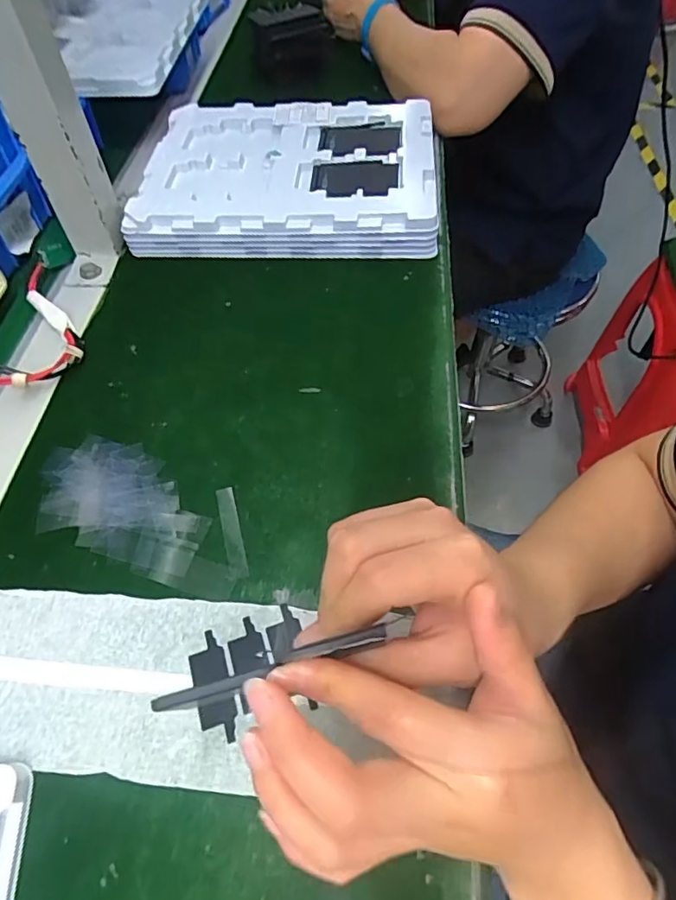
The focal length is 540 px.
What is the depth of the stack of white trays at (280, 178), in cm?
52.4
